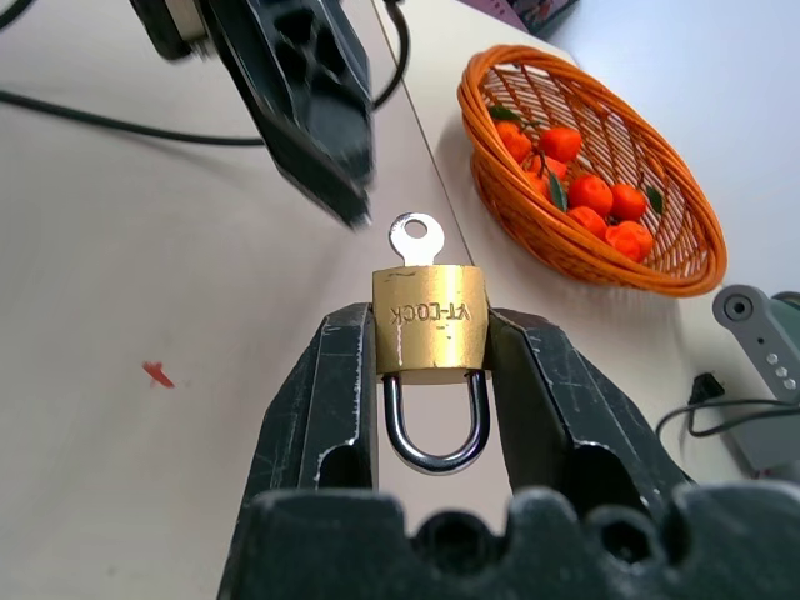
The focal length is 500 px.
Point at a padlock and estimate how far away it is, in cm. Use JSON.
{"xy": [429, 306], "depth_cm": 9.5}
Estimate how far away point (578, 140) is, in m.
0.463
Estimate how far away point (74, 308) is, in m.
0.213
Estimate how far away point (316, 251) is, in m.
0.302
